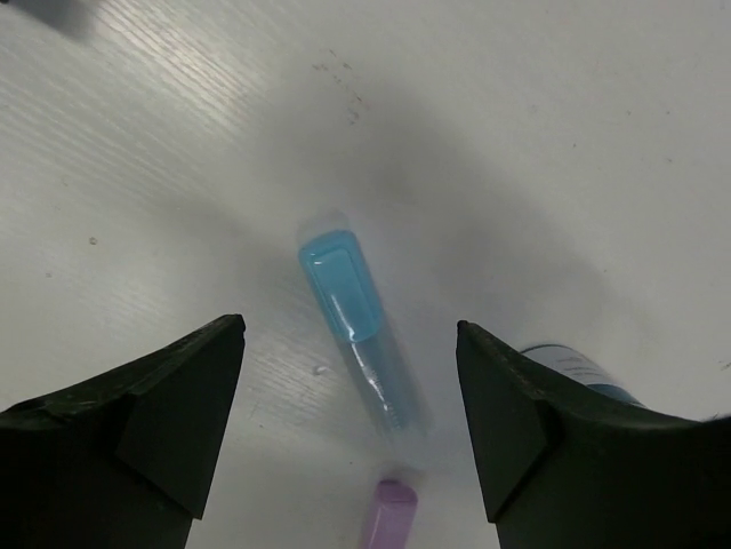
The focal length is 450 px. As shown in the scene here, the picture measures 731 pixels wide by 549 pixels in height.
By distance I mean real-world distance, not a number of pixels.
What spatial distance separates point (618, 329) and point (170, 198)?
22.8 centimetres

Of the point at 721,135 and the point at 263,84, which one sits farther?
the point at 721,135

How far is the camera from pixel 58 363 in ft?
0.618

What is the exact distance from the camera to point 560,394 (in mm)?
84

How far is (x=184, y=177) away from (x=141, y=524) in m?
0.127

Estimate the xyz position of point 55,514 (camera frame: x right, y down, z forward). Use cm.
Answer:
(-4.5, 3.4, 6.5)

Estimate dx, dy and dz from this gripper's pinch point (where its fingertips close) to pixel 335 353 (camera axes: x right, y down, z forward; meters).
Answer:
(-0.008, 0.018, 0.061)

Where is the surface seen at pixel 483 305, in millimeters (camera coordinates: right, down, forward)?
(57, 13, 217)

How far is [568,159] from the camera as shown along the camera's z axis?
201 mm

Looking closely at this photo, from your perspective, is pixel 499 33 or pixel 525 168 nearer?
pixel 499 33

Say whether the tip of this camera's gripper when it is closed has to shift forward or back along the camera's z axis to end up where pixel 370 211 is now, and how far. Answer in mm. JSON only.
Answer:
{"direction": "forward", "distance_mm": 42}

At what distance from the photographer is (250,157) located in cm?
17.6

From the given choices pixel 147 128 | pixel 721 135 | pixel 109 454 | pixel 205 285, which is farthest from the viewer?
pixel 721 135

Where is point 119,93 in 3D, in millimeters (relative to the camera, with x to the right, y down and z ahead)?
(-89, -67, 161)

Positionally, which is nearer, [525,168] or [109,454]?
[109,454]

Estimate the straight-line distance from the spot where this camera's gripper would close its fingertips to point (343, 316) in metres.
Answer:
0.037

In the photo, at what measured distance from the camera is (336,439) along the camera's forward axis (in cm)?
22.6

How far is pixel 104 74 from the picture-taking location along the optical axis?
158mm

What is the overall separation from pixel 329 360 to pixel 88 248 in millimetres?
111

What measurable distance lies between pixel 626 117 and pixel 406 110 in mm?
102

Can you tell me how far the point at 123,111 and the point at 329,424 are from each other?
162mm

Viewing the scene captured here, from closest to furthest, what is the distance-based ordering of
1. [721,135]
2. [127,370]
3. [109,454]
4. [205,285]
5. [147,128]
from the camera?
[109,454] < [127,370] < [147,128] < [205,285] < [721,135]

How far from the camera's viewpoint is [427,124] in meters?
0.185

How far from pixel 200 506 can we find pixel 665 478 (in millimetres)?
106

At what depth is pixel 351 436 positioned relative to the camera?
22.7 cm

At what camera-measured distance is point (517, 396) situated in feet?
0.288

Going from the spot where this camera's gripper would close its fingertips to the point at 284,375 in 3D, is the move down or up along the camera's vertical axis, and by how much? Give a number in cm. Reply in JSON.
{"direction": "down", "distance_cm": 2.8}
